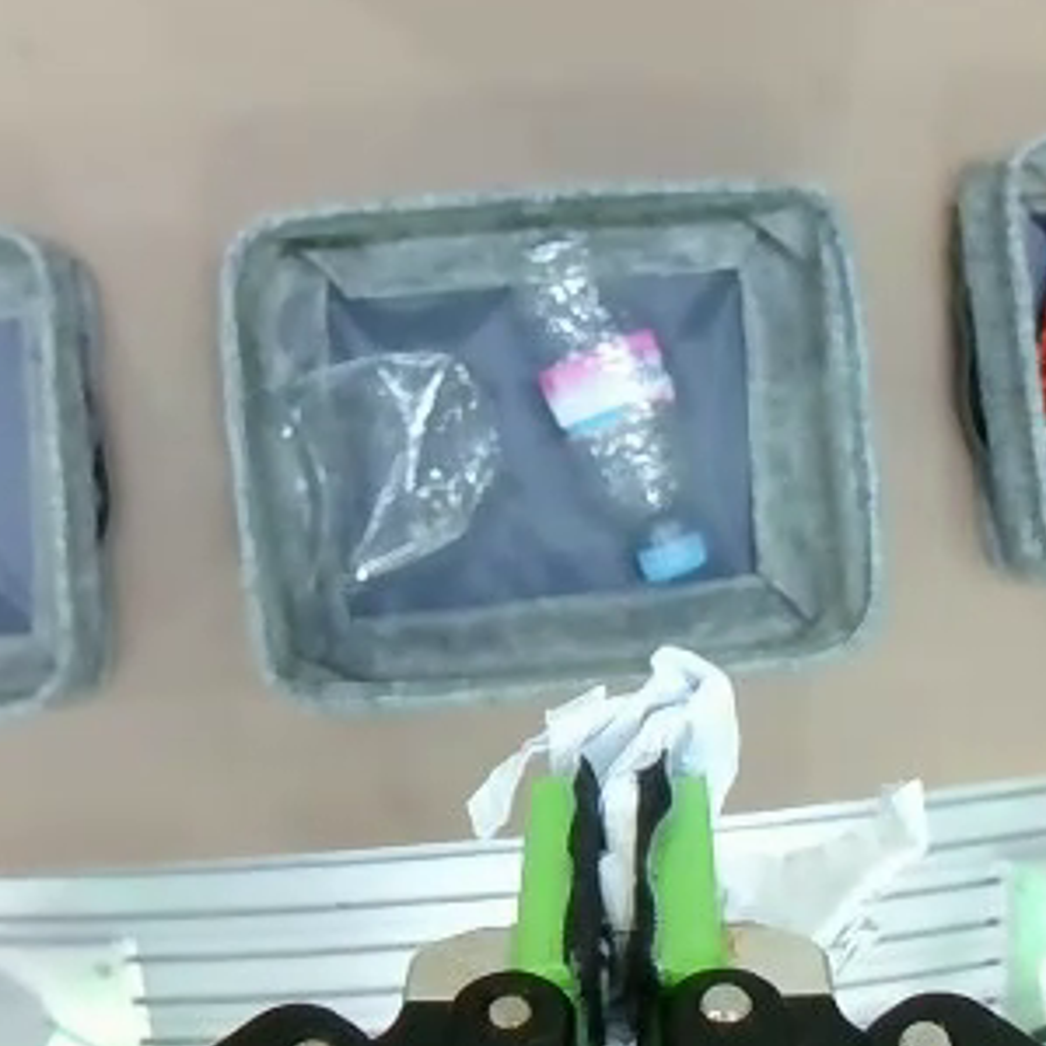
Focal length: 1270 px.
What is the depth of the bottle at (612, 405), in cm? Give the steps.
Real size ≈ 17.1 cm
Edges: (557, 238), (671, 580)
Size in the image = √((671 - 557)² + (580 - 238)²) = 360 px
Distance = focal length × real size / size in the image = 1270 × 17.1 / 360 = 60.3 cm
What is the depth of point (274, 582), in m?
0.562
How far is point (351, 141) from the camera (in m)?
0.616
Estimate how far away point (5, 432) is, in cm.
60.4
